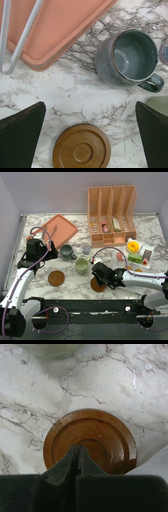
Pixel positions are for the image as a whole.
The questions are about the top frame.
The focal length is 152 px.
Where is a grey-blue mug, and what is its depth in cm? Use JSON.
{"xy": [131, 56], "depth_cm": 30.0}
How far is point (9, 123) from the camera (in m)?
0.09
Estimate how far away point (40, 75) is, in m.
0.27
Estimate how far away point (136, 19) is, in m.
0.33
